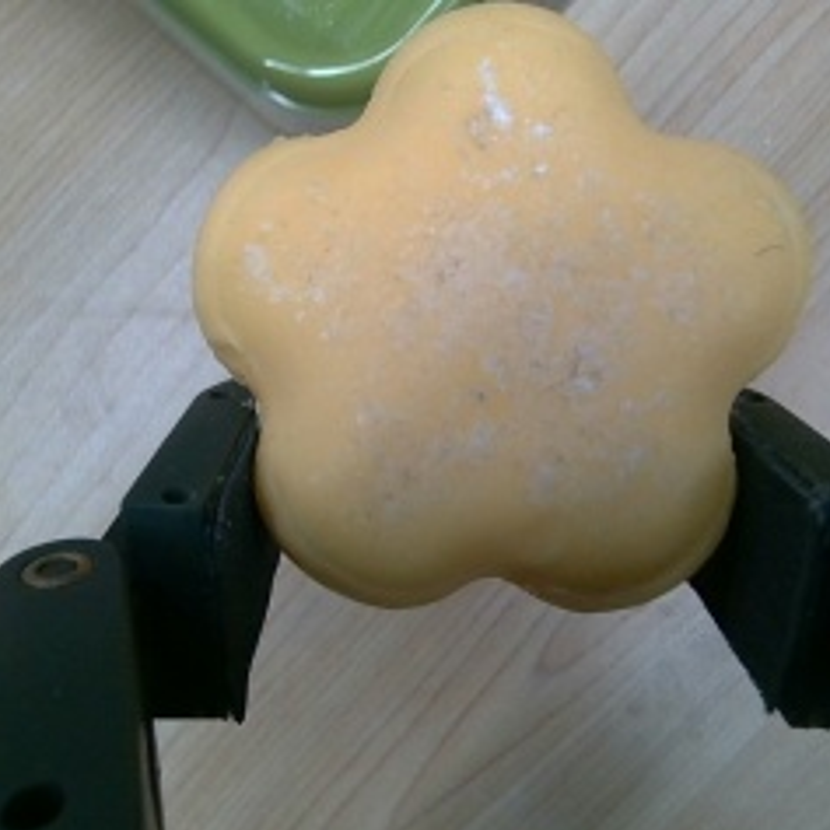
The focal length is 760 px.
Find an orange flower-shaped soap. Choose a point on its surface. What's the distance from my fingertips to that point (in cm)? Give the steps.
Where the fingertips would meet: pixel (467, 434), depth ~ 11.2 cm
Orange flower-shaped soap: pixel (499, 271), depth ~ 6.9 cm
Ahead = object depth - fingertip depth = 6.9 - 11.2 = -4.3 cm
Right of the fingertips ~ -0.1 cm
Down from the fingertips ~ -1.5 cm
Distance = sqrt(ahead**2 + right**2 + down**2) = sqrt((-4.3)**2 + (-0.1)**2 + (-1.5)**2) = 4.6 cm
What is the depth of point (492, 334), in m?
0.069
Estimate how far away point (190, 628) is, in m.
0.073
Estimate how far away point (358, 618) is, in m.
0.166
